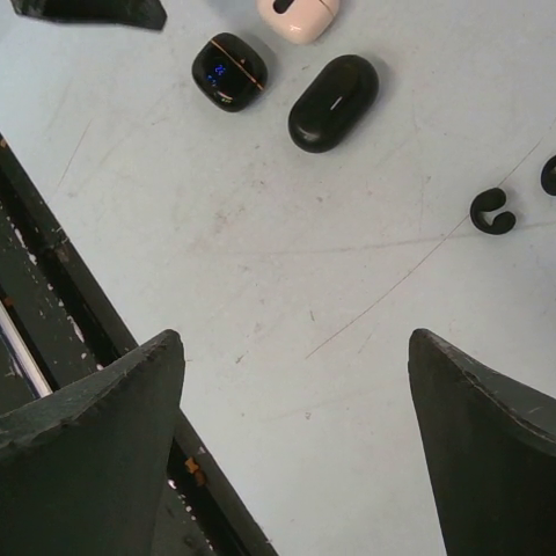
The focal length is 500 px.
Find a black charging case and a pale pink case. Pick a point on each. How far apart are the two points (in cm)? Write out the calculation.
Black charging case: pixel (334, 103), depth ≈ 30.5 cm
Pale pink case: pixel (304, 22), depth ≈ 32.1 cm
Gap across the image ≈ 6.1 cm
Depth gap = 32.1 − 30.5 = 1.6 cm
Distance = √(gap across the image² + depth gap²) = √(6.1² + 1.6²) = 6.3 cm
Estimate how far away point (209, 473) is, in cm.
33.8
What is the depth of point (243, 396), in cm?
33.1
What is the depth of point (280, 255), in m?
0.332
